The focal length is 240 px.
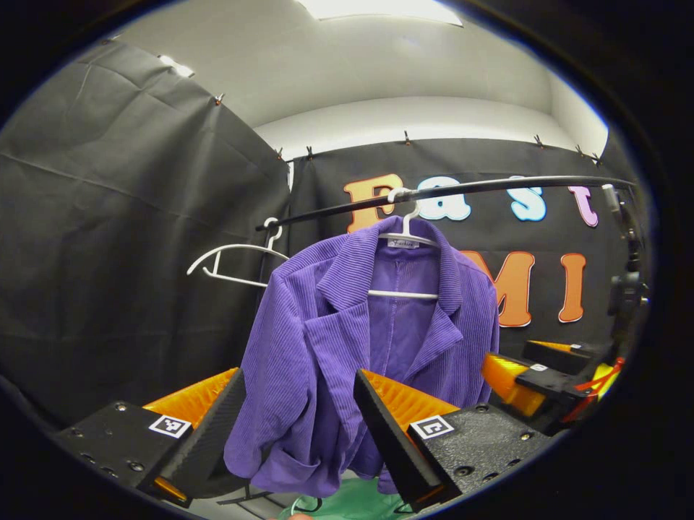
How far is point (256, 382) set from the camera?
252mm

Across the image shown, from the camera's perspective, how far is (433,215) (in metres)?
0.822

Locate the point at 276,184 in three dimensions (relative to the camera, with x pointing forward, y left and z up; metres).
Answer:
(1.054, 0.337, 0.431)

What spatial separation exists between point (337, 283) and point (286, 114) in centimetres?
241.5

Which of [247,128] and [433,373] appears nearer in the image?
[433,373]

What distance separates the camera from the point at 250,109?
170.1cm

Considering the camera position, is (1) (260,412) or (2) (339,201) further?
(2) (339,201)

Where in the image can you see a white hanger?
(406,236)

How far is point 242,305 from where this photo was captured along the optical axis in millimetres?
770

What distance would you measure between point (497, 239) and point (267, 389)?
830 mm

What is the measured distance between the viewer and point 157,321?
0.424 metres

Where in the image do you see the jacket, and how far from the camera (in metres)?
[348, 340], 0.261 metres

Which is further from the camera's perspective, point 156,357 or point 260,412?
point 156,357

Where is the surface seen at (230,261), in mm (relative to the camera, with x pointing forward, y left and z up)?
(729, 403, -6)

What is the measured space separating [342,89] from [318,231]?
1668 millimetres

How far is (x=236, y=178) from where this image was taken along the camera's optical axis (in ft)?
2.507

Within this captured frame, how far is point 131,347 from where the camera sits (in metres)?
0.331

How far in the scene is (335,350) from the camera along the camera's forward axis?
0.256 m

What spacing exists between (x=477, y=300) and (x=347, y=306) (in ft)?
0.667

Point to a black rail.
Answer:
(455, 189)
